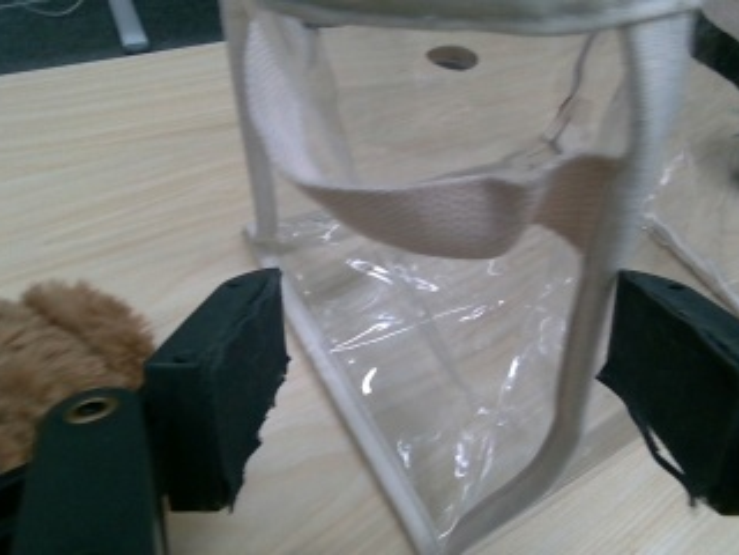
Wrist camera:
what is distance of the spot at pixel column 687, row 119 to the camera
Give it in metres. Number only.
0.419
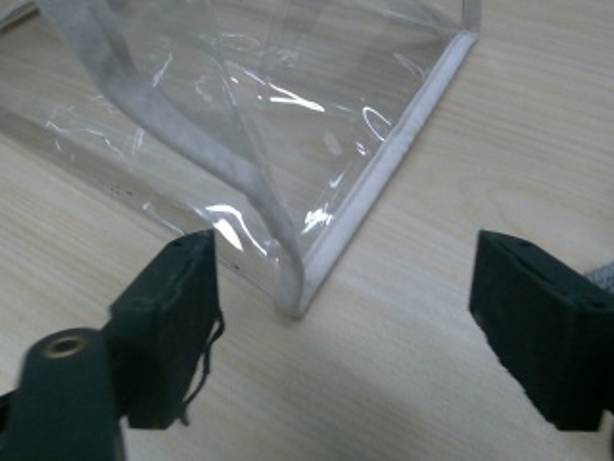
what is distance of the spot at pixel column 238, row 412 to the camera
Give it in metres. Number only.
0.126
